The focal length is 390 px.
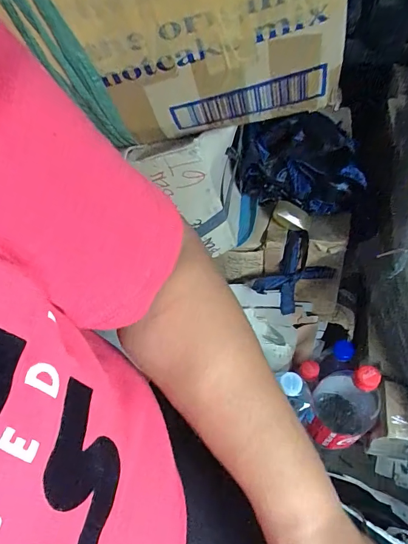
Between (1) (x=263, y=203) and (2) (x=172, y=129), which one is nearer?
(2) (x=172, y=129)

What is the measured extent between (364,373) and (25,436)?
17.41 inches

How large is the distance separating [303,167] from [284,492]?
1.348ft

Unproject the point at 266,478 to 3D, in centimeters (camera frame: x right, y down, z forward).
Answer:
(3.6, 12.0, 21.0)

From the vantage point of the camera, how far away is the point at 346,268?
2.091 feet

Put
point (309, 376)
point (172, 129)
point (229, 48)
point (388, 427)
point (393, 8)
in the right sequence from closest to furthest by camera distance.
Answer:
point (229, 48) < point (172, 129) < point (388, 427) < point (309, 376) < point (393, 8)

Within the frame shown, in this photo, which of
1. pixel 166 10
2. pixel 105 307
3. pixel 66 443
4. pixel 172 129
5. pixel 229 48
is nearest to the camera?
pixel 66 443

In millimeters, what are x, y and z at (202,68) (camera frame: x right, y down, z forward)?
(-1, -188, 391)

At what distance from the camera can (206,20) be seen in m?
0.351

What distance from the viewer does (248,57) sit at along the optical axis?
0.385 meters

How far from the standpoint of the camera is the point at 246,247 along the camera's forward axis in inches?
21.37

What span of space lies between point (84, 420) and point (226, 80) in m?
0.357

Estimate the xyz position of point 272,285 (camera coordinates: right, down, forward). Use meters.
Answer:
(0.098, 0.023, 0.558)

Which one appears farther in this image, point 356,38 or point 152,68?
point 356,38

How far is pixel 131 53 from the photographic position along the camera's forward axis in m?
0.373

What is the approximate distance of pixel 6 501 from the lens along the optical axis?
119 mm

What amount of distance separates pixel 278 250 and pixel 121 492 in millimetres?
408

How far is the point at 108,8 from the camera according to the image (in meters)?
0.342

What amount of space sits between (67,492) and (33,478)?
0.018m

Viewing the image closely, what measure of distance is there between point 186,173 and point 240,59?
11.7 centimetres

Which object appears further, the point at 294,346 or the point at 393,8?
the point at 393,8

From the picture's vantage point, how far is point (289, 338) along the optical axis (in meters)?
0.619

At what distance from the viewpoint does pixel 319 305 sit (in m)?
0.608
